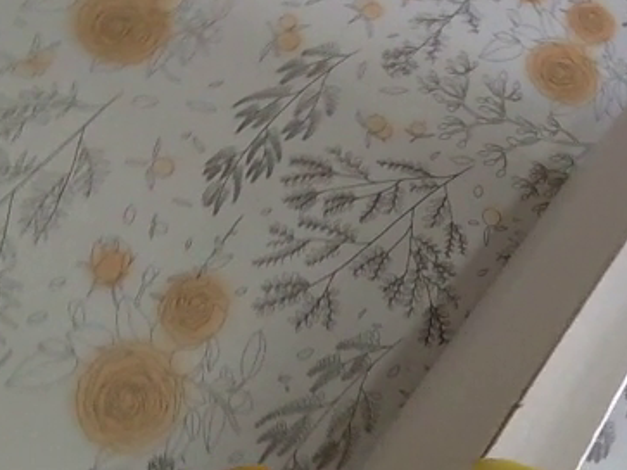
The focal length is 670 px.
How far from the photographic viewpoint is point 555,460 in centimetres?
13.2

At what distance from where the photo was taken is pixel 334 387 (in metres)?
0.27

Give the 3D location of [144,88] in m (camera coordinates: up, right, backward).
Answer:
(0.066, -0.076, -0.312)

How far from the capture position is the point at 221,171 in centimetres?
30.0

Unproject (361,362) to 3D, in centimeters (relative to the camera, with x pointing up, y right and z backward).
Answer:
(-5.2, 2.0, -27.4)

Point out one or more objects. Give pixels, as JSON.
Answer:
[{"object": "box", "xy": [579, 284]}]

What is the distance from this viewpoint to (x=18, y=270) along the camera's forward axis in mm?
274

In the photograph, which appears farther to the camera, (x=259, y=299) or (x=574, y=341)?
(x=259, y=299)

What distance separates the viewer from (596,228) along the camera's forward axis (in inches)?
6.64

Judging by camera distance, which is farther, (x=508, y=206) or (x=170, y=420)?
(x=508, y=206)

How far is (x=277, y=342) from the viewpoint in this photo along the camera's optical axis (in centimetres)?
27.3

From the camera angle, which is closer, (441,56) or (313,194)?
(313,194)

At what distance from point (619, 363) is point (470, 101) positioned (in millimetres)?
210

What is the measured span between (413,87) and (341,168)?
0.195 feet

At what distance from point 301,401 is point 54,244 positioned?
118 mm

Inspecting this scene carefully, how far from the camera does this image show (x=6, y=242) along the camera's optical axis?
0.911 ft

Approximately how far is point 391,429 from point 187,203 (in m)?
0.13

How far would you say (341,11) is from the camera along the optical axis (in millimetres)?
341
